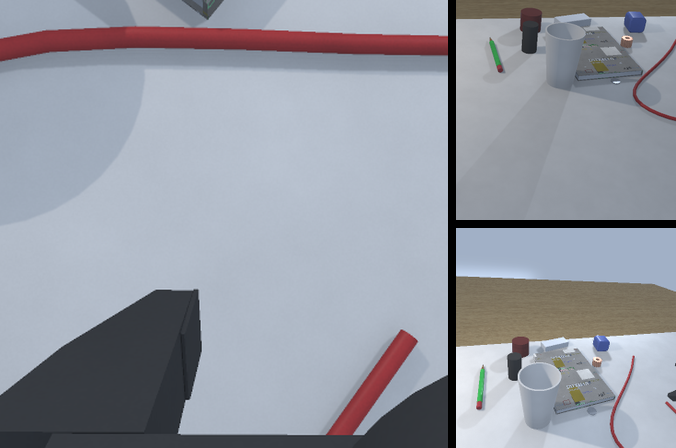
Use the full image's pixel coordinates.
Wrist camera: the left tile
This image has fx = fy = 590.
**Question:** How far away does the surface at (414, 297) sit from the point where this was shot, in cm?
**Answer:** 20

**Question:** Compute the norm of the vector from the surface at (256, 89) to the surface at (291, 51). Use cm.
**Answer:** 2

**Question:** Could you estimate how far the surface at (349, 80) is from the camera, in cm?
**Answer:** 20

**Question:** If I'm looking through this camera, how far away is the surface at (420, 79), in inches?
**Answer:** 8

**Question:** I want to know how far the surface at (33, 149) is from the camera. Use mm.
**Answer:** 199

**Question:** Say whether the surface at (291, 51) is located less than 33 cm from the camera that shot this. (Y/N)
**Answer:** Y

